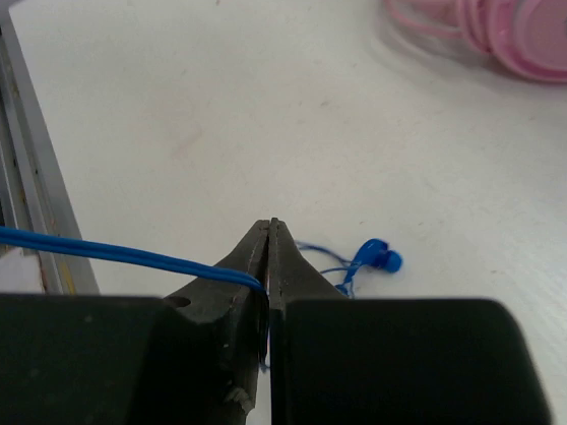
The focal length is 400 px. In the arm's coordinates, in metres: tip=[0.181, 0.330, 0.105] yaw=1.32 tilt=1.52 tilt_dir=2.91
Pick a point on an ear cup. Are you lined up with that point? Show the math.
Ear cup: pixel (548, 3)
Where the gripper would land if it went straight down: (310, 311)
Offset right in the image ≈ 0.147 m
Offset up in the image ≈ 0.135 m
Image right, in the arm's axes = (cos(yaw), sin(yaw)) = (cos(1.32), sin(1.32)) = (0.248, 0.969)
Image up, in the arm's axes = (-sin(yaw), cos(yaw)) = (-0.969, 0.248)
Move = offset right × image right + offset up × image up = 0.147 × (0.248, 0.969) + 0.135 × (-0.969, 0.248) = (-0.094, 0.176) m
Goal = tip + move = (0.181, 0.330) + (-0.094, 0.176) = (0.087, 0.506) m
Distance to move = √((-0.094)² + 0.176²) = 0.200 m
Lined up (within 0.02 m)? 0.200 ≥ 0.02, so no
